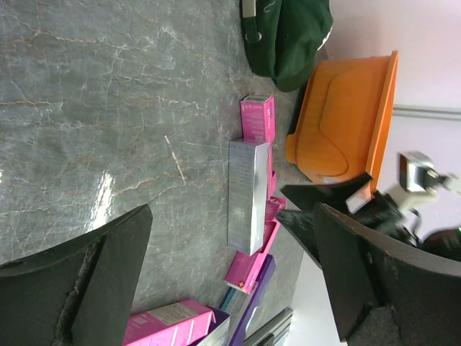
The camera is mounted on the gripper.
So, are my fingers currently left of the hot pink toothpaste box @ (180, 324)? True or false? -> false
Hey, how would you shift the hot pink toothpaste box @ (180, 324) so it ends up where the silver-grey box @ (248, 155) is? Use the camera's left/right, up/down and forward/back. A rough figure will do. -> 8 centimetres to the right, 19 centimetres up, 7 centimetres forward
